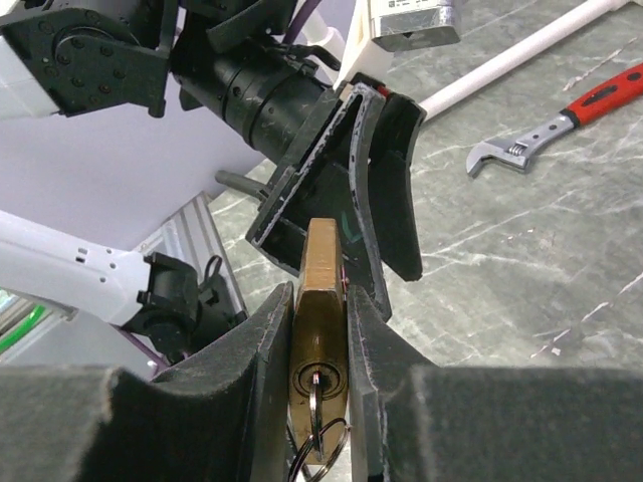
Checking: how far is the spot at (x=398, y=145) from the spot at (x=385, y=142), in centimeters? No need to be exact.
I get 1 centimeter.
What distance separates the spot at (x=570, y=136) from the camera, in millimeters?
That's 476 millimeters.
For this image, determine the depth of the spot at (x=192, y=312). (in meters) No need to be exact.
Around 0.47 meters.
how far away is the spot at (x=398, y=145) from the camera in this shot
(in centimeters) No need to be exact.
I'd say 29 centimeters.
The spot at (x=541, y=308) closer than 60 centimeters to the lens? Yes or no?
Yes
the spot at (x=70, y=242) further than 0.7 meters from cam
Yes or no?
No
